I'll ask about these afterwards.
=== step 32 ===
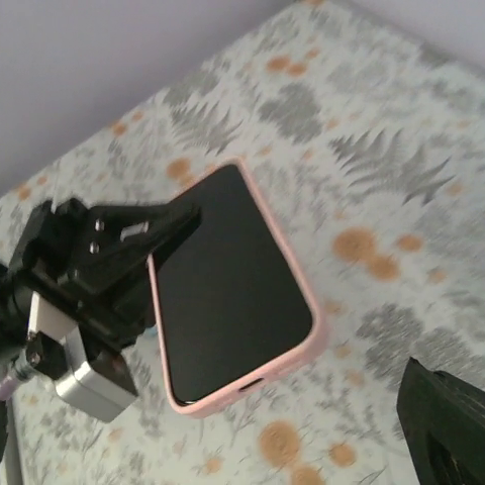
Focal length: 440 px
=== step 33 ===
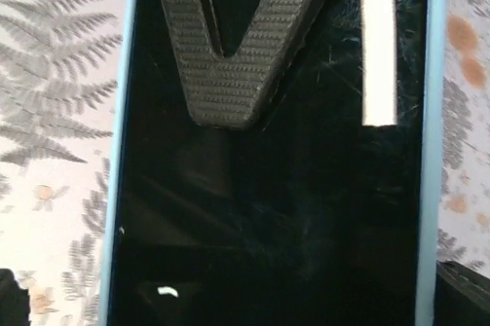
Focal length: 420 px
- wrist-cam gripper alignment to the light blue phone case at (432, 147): 4 cm right, 4 cm up
